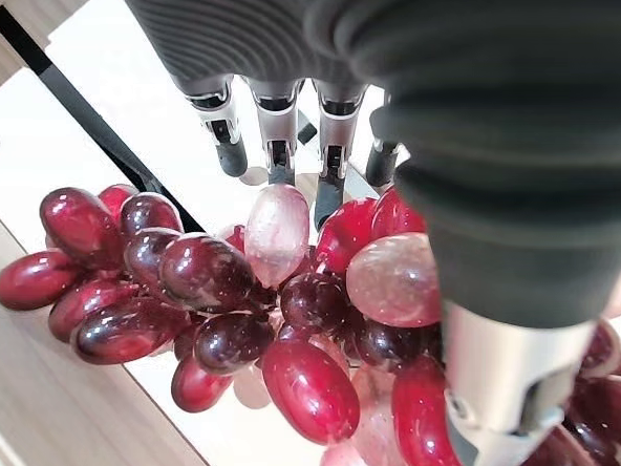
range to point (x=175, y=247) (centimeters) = 10.0
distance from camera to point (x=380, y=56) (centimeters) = 5.6
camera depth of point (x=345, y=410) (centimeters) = 9.7
